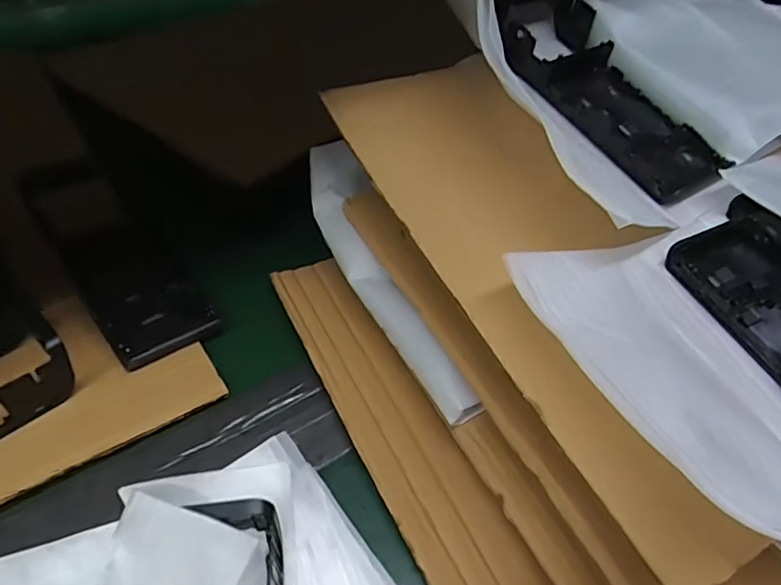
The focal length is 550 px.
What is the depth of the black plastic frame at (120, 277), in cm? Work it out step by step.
Opposite edges: (57, 163), (177, 350)
Real span ≈ 18.8 cm
Span in the image = √((177 - 57)² + (350 - 163)²) = 222 px
Distance = focal length × real span / span in the image = 550 × 18.8 / 222 = 46.6 cm
